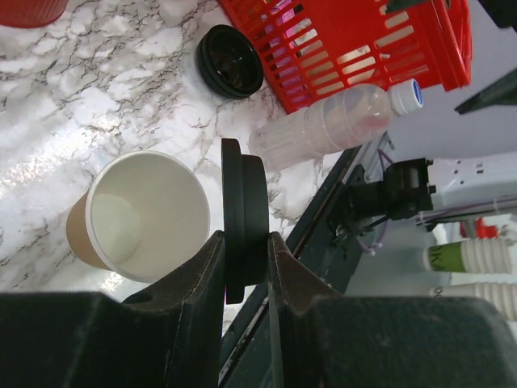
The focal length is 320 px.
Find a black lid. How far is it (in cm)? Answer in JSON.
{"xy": [229, 61], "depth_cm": 39.6}
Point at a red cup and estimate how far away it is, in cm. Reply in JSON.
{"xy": [24, 14], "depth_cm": 24.2}
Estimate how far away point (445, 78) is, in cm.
34.6
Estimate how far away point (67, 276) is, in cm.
24.4
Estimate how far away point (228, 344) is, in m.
0.346
